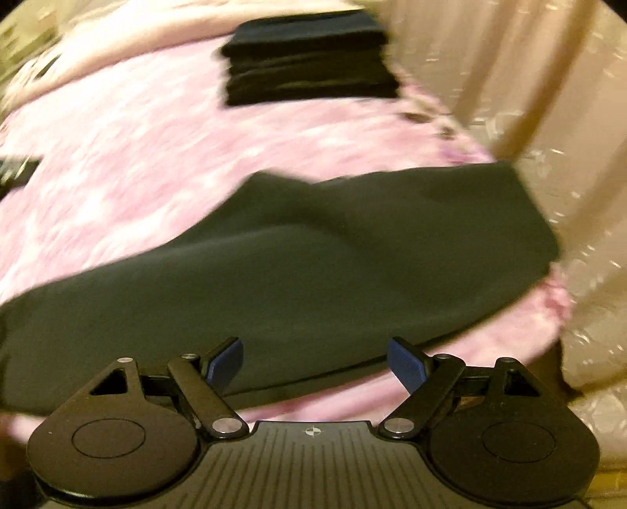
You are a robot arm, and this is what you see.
* **the dark garment at pixel (297, 274) or the bed at pixel (118, 188) in front:** dark garment
* **camera-to-surface at (343, 218) distance (mm):** 312
* **range to the surface at (183, 230) (mm):** 344
